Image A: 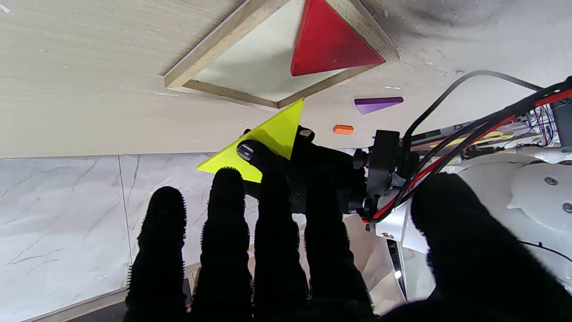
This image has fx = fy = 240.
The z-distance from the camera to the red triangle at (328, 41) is 18.8 centimeters.
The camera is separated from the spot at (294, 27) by 18.0 centimeters.
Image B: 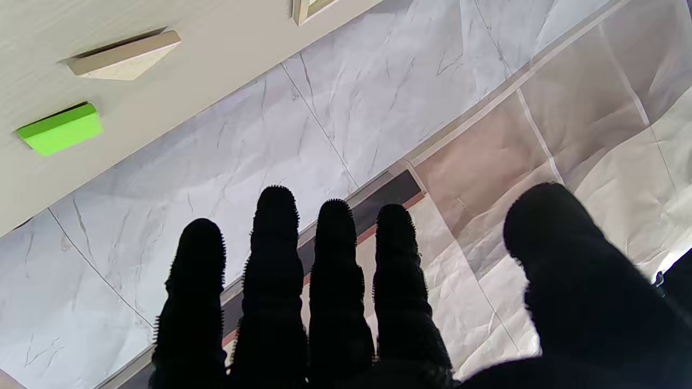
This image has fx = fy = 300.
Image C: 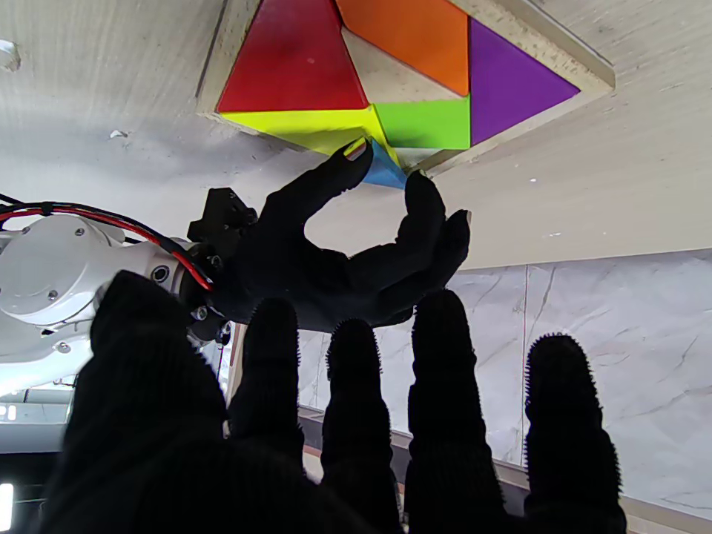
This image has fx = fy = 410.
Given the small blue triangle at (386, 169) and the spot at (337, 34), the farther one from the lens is the small blue triangle at (386, 169).
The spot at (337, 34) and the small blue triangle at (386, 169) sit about 10.6 centimeters from each other.
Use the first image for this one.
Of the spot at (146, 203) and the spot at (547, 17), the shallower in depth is the spot at (547, 17).
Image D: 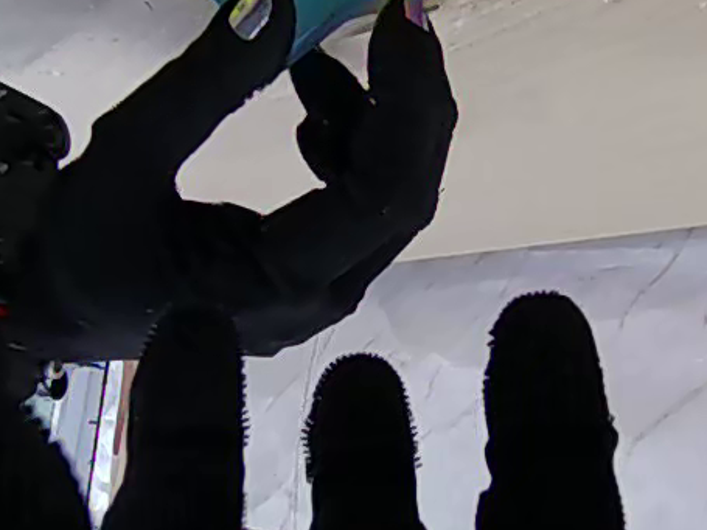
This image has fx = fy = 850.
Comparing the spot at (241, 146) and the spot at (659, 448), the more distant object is the spot at (659, 448).
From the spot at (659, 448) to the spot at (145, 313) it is 45.7 centimeters.
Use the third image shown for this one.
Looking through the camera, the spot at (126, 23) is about 20.0 centimeters away.
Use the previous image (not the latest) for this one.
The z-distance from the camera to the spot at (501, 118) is 21.1 centimeters.
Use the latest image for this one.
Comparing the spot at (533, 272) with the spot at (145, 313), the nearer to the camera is the spot at (145, 313).
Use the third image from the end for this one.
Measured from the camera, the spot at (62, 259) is 46.2 centimeters away.
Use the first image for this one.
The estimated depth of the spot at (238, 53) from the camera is 20.4 centimeters.
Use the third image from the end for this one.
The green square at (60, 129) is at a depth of 22.0 centimeters.
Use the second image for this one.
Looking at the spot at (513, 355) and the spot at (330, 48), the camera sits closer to the spot at (330, 48).
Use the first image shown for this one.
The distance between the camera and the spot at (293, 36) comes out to 19.1 centimeters.
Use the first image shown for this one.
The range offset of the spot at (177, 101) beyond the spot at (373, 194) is 7.6 centimeters.
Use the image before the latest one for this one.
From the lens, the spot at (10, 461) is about 417.5 centimeters away.
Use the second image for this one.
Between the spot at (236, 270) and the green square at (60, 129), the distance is 37.5 centimeters.
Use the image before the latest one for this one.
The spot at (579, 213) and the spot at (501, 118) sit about 17.9 centimeters from each other.
